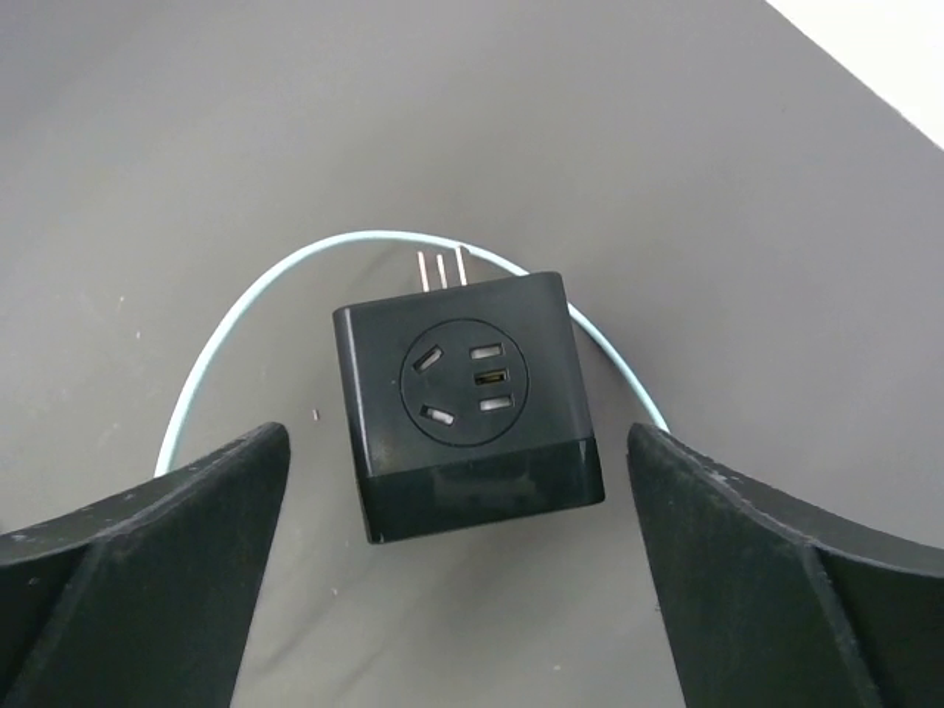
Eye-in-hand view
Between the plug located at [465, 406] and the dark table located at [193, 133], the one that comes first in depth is the plug.
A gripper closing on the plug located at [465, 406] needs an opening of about 6 centimetres.
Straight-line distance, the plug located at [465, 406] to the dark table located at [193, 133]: 16 centimetres.
